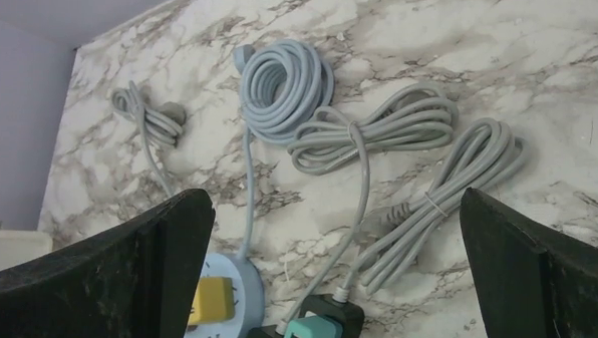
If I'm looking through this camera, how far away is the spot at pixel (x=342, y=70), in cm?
about 46.8 cm
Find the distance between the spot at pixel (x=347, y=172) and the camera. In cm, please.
about 43.6 cm
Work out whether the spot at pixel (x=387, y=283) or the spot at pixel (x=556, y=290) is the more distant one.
the spot at pixel (x=387, y=283)
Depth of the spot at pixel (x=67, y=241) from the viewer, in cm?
about 71.6 cm
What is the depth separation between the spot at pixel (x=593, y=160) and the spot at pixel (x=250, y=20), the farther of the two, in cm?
about 27.5 cm
